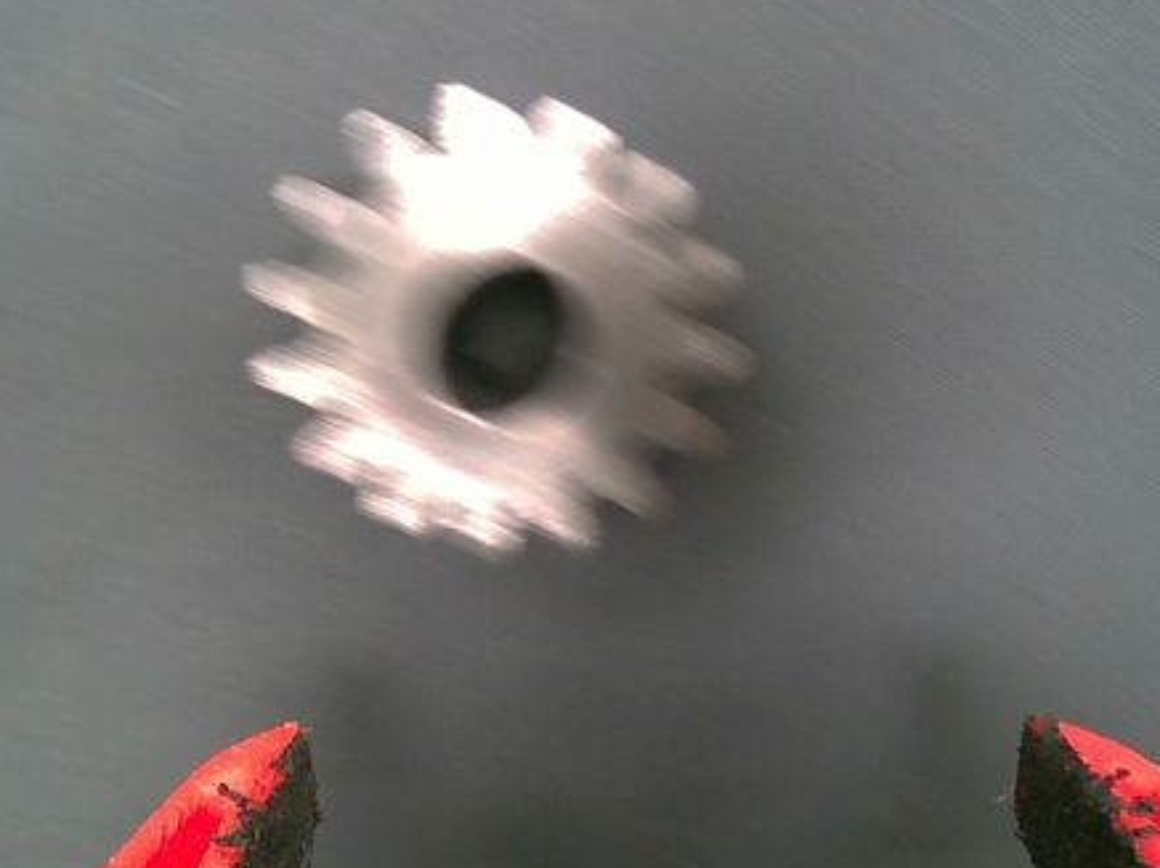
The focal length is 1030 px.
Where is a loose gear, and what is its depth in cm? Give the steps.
Position in the image: (500, 354)
Opposite edges: (423, 533), (572, 113)
Size in pixels = √((572 - 423)² + (533 - 113)²) = 446 px
True size ≈ 5.0 cm
Depth = focal length × true size / size in pixels = 1030 × 5.0 / 446 = 11.5 cm
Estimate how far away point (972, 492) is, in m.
0.128
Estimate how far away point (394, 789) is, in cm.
13.9
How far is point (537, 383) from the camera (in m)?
0.115
